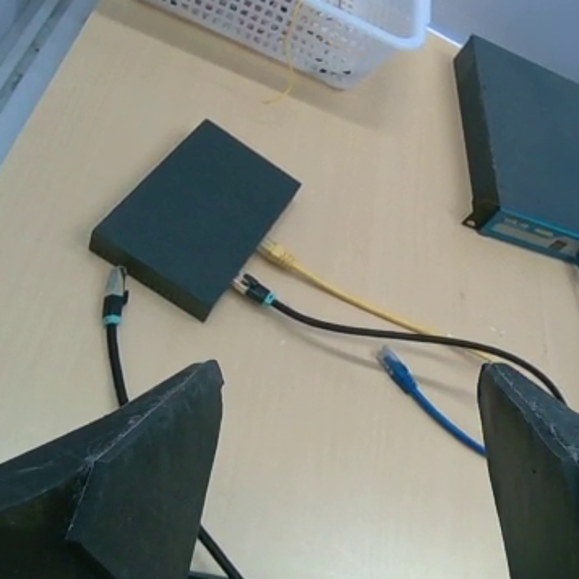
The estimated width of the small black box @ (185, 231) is 3.8in.
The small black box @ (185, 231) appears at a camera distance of 18.7in.
